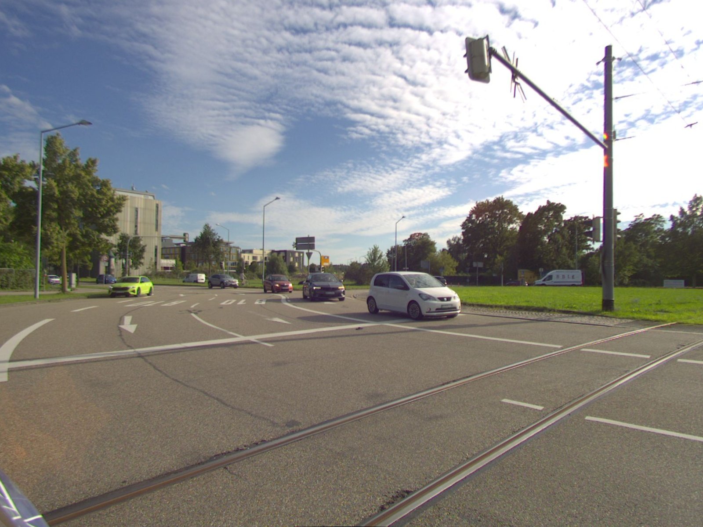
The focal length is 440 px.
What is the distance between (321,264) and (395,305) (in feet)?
171

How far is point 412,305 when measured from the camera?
1351 cm

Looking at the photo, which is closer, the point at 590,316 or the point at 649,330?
the point at 649,330

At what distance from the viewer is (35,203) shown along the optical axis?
89.4 ft

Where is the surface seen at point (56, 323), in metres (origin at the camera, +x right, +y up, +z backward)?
(-8.73, -1.75, -12.86)

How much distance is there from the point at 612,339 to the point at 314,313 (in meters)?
9.42

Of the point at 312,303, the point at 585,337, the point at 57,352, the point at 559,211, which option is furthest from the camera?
the point at 559,211

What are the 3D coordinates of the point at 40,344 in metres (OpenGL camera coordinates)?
(-6.42, -1.64, -8.95)

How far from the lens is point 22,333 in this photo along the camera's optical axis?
35.2 ft

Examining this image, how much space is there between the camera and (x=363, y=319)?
13.9 m

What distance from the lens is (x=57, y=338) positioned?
32.6 ft

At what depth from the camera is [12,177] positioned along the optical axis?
66.0 ft

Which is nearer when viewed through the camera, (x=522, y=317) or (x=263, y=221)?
(x=522, y=317)

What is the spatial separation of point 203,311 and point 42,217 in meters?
17.9

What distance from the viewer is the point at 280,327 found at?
11.8m

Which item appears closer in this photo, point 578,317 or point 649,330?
point 649,330

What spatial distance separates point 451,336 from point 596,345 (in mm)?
2864

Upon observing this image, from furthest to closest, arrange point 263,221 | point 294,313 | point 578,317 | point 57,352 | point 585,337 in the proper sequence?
point 263,221, point 294,313, point 578,317, point 585,337, point 57,352

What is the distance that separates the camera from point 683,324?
1198 cm

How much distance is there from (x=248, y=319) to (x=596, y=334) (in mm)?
9761

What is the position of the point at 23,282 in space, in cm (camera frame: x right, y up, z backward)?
(-2939, -168, -3878)

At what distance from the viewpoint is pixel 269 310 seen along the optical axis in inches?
683

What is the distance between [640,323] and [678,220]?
213 feet
